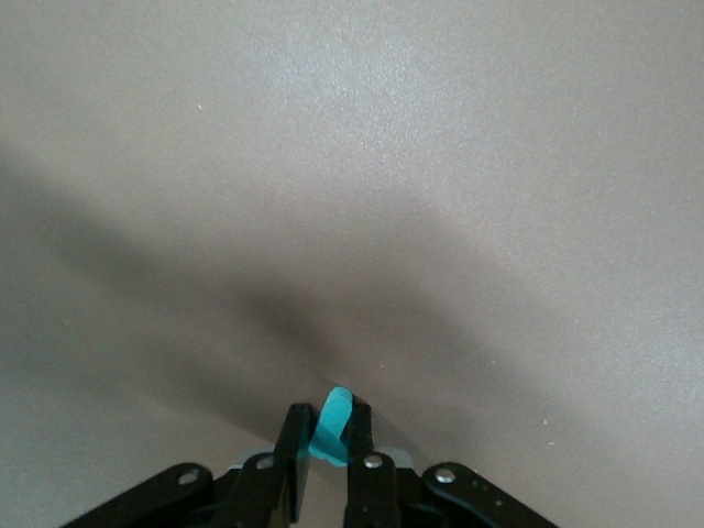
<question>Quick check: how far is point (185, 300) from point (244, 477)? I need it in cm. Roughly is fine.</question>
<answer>They're about 7 cm apart.</answer>
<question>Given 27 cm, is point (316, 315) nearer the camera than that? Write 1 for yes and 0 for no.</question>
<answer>1</answer>
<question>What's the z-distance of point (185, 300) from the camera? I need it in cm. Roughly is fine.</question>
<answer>It's 15 cm away.</answer>
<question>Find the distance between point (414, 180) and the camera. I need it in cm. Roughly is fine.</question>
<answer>It's about 14 cm away.</answer>
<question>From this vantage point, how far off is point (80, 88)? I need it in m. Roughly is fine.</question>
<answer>About 0.14 m.</answer>
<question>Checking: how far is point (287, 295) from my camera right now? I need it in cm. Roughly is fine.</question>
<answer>Roughly 15 cm from the viewpoint.</answer>
